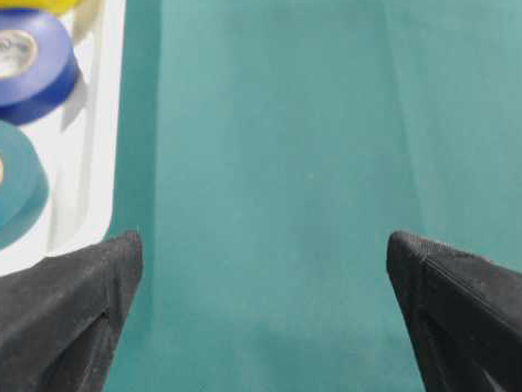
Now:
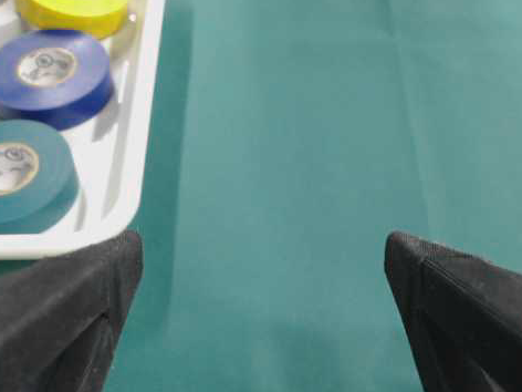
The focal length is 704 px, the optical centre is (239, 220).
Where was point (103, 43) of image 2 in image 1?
[63, 20]
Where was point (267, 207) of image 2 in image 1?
[249, 201]
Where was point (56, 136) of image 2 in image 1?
[20, 136]
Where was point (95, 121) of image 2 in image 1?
[62, 108]
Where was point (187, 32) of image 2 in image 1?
[155, 0]
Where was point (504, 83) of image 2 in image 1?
[499, 43]
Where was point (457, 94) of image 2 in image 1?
[448, 59]
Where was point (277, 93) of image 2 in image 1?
[255, 67]
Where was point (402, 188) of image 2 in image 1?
[391, 172]
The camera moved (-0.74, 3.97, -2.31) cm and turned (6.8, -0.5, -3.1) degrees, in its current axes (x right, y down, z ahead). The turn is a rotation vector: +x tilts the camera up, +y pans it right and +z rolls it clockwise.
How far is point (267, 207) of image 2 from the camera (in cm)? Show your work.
In image 1: (249, 201)
Lens distortion: small
Without the rotation = (249, 201) rotated by (-6.8, 0.5, 3.1) degrees = (254, 285)
Parallax in y = 285 - 207 = 78 px
Pixels from centre = 285 - 220 = 65 px
Depth = (focal length · move down - pixels from centre · move ahead) / parallax = (704 · 3.97 - 65 · (-2.31)) / 78 = (2794.88 - (-150.15)) / 78 = 2945.03 / 78 = 37.8 cm
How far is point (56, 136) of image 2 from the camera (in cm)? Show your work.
In image 1: (20, 136)
Lens distortion: small
Without the rotation = (20, 136) rotated by (-6.8, 0.5, 3.1) degrees = (31, 209)
Parallax in y = 209 - 136 = 73 px
Pixels from centre = 209 - 220 = -11 px
Depth = (focal length · move down - pixels from centre · move ahead) / parallax = (704 · 3.97 - (-11) · (-2.31)) / 73 = (2794.88 - 25.41) / 73 = 2769.47 / 73 = 37.9 cm
